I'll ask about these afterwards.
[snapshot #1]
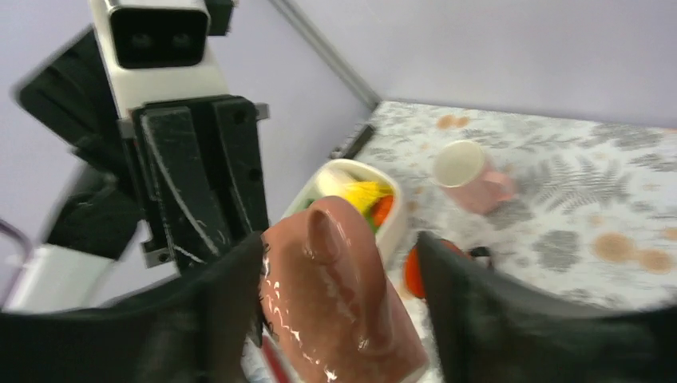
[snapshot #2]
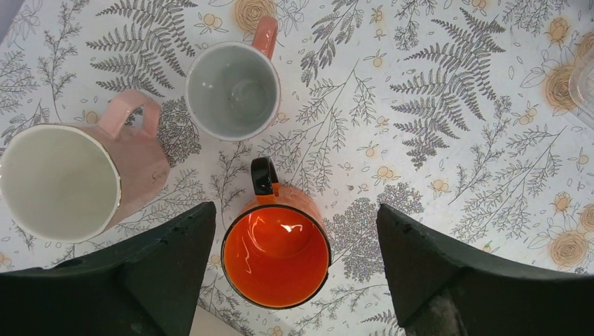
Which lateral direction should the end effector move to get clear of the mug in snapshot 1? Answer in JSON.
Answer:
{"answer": "left"}
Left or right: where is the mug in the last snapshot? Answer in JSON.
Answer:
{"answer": "left"}
